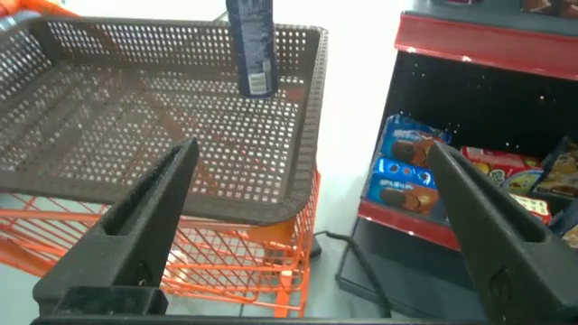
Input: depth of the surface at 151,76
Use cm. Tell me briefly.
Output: I'd estimate 50.7 cm.
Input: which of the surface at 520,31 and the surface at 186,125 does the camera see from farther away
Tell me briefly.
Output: The surface at 186,125.
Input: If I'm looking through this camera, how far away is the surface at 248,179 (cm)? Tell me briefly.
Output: Roughly 37.0 cm from the viewpoint.
